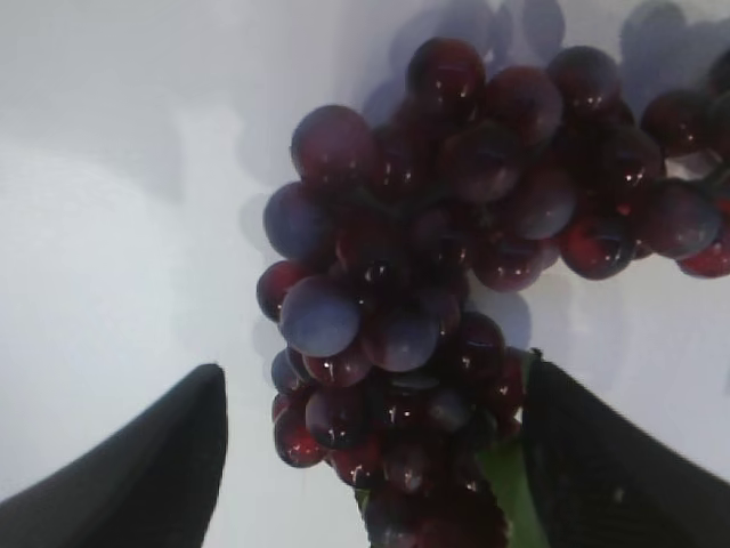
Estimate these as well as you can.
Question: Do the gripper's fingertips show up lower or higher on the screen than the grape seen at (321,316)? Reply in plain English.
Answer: In the picture, the gripper's fingertips appear lower than the grape seen at (321,316).

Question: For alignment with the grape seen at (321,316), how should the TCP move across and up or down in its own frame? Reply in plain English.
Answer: You'd go 1.2 cm left and 1.8 cm up.

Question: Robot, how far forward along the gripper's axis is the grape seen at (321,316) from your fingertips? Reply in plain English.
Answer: I'd say 0.5 cm.

